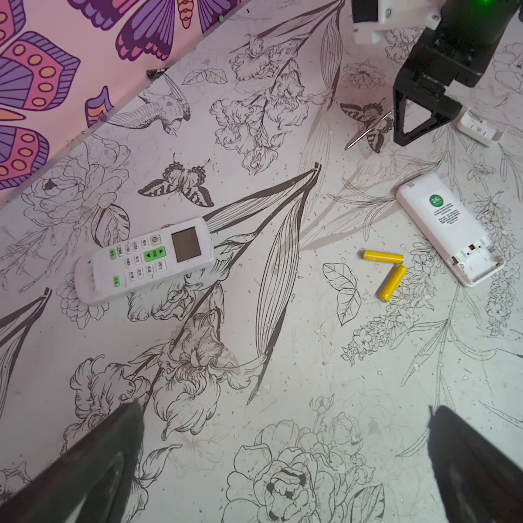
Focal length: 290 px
fingertips—the white remote control distance? A rough figure will do. Reply in plain English.

The gap from the gripper tips to the white remote control is around 0.31 metres.

